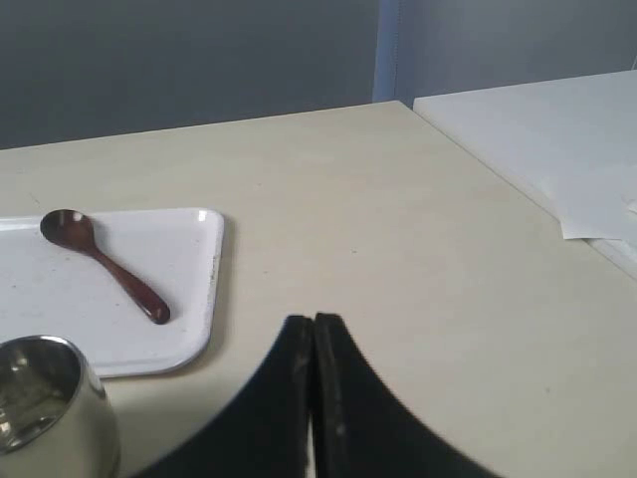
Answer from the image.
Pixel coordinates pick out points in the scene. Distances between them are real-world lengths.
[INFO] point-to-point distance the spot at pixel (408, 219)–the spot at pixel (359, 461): 417 millimeters
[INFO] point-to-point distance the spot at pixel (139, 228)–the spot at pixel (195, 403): 206 millimeters
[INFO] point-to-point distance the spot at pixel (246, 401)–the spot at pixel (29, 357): 225 millimeters
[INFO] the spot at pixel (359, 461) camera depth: 62 millimeters
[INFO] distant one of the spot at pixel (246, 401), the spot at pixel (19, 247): the spot at pixel (19, 247)
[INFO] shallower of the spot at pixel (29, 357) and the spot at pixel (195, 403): the spot at pixel (29, 357)
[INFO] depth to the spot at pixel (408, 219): 470 millimeters
